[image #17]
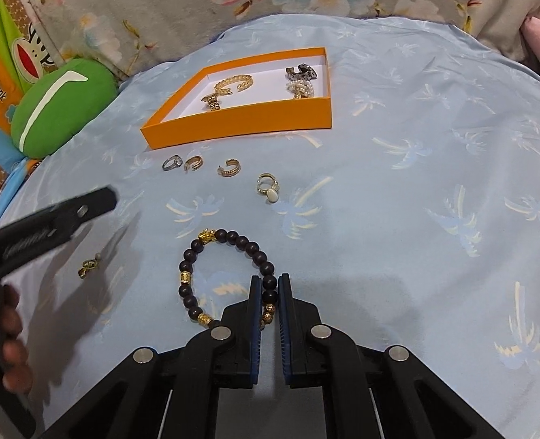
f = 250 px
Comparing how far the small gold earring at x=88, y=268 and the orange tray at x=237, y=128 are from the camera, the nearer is the small gold earring.
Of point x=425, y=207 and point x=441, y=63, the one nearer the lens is point x=425, y=207.
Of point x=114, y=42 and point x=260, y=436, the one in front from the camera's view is point x=260, y=436.
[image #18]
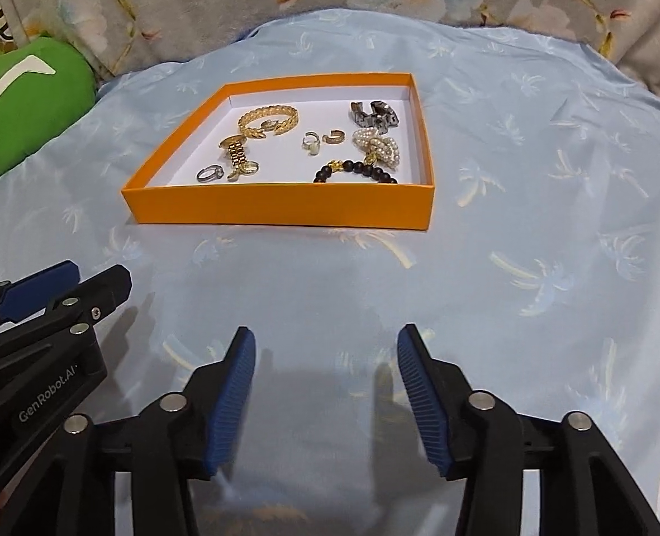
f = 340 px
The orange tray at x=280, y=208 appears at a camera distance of 199mm.
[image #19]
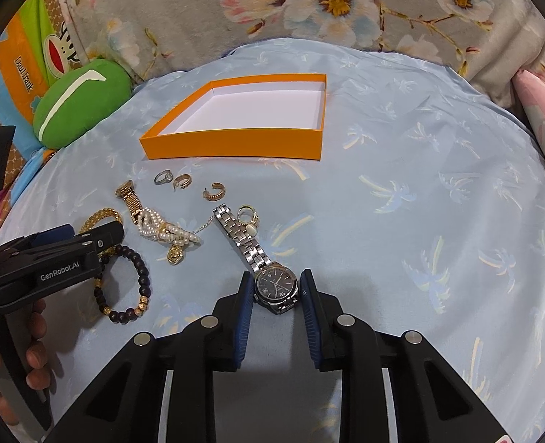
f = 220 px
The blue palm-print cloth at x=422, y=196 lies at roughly 157mm from the camera.
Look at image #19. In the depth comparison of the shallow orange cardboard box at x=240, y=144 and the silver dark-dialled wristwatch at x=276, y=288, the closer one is the silver dark-dialled wristwatch.
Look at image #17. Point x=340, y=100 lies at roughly 246mm from the camera.
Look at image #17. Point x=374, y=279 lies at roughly 119mm from the camera.
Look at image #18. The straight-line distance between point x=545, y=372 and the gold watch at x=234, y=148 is 256mm.
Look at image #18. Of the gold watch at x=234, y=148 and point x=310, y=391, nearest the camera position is point x=310, y=391.
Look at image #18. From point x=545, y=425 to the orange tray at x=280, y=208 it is 172mm.
